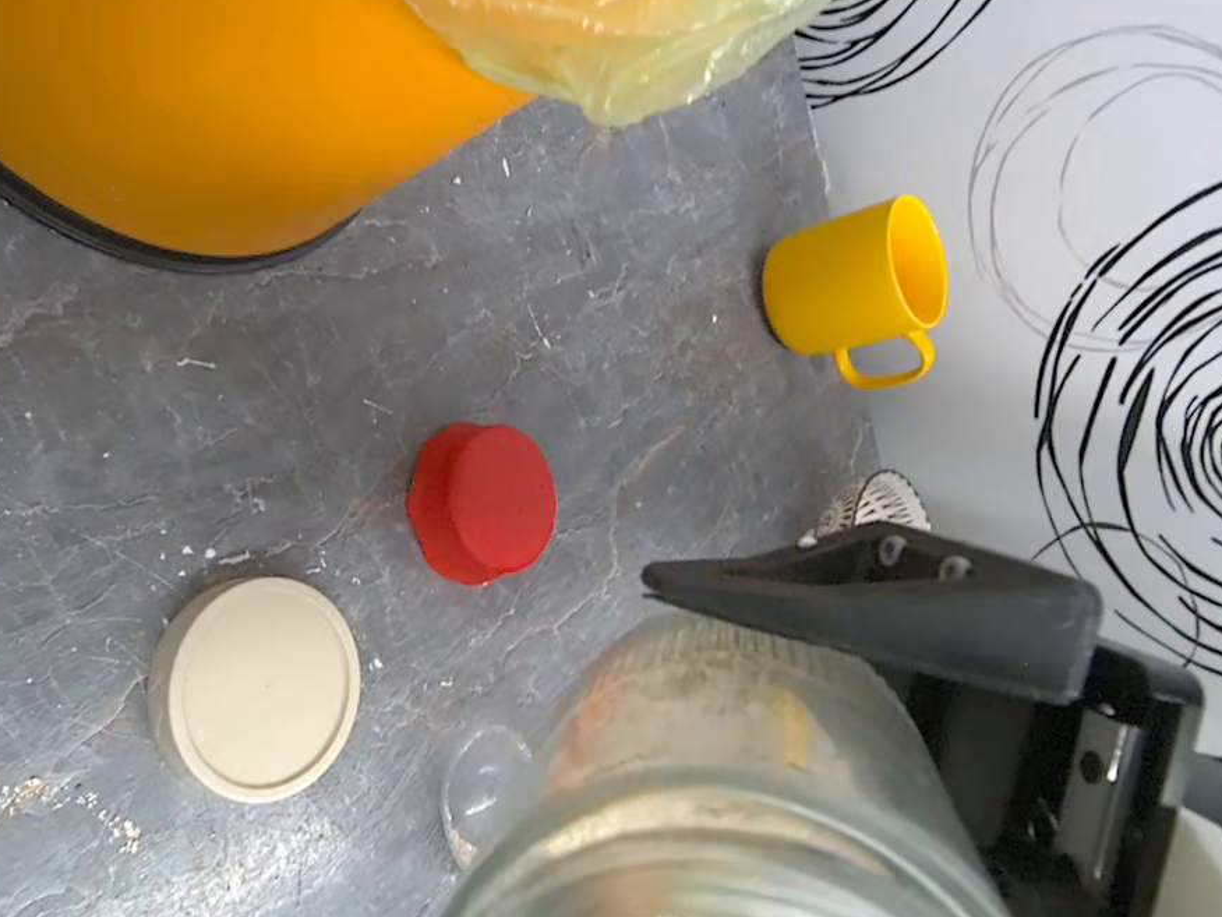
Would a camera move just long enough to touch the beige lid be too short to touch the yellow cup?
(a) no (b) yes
(b) yes
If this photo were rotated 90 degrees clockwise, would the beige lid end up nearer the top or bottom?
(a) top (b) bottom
(a) top
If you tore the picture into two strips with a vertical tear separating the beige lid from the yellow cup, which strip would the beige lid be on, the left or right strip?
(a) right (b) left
(b) left
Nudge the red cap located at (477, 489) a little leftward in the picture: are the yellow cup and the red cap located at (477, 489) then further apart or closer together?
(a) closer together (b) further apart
(b) further apart
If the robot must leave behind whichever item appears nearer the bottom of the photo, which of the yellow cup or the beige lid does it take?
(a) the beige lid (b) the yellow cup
(b) the yellow cup
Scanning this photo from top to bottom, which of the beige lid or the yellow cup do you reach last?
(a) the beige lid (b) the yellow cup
(a) the beige lid
